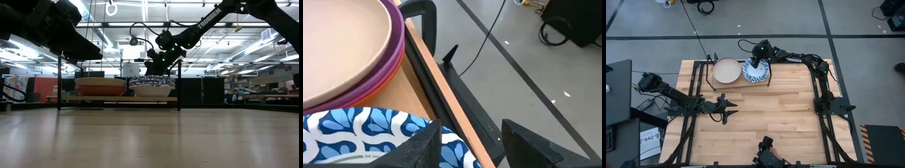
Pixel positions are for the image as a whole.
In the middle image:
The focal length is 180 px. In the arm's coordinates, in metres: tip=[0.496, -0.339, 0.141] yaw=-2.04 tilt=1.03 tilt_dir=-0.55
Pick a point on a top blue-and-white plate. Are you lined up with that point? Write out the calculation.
Top blue-and-white plate: pixel (364, 132)
Where the gripper would land if lowered straight down: (466, 143)
Offset right in the picture ≈ -0.075 m
Offset up in the picture ≈ 0.006 m
Picture right, in the arm's axes = (cos(yaw), sin(yaw)) = (cos(-2.04), sin(-2.04)) = (-0.452, -0.892)
Picture up, in the arm's axes = (-sin(yaw), cos(yaw)) = (0.892, -0.452)
Move = offset right × picture right + offset up × picture up = -0.075 × (-0.452, -0.892) + 0.006 × (0.892, -0.452) = (0.039, 0.064) m
New position = tip + move = (0.496, -0.339) + (0.039, 0.064) = (0.535, -0.275) m
Distance to move = √(0.039² + 0.064²) = 0.075 m
Lined up (within 0.02 m)? 0.075 ≥ 0.02, so no
